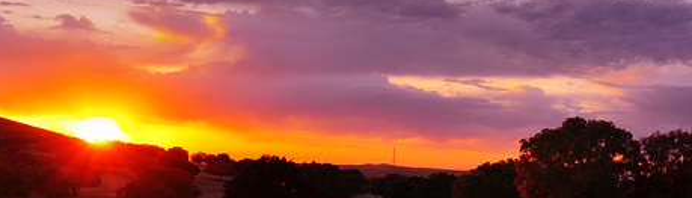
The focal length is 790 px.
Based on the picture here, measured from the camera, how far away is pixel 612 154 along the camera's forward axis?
204 feet

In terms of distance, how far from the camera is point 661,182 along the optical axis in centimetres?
6551

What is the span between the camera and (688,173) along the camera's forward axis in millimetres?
65226

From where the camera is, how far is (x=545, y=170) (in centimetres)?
6312

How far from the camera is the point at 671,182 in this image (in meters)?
65.4

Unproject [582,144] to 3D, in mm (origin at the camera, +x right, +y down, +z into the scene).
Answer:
(19112, 3687, 62198)

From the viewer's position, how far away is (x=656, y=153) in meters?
66.1

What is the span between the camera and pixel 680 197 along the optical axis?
6479cm

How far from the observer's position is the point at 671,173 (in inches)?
2583

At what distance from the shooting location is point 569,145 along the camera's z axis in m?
62.2

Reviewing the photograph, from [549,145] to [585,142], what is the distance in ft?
9.57

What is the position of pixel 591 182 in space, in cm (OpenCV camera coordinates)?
(1939, 657, 6078)

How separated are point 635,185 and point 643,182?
31.7 inches

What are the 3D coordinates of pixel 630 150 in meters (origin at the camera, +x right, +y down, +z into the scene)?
(23.55, 4.29, 63.25)
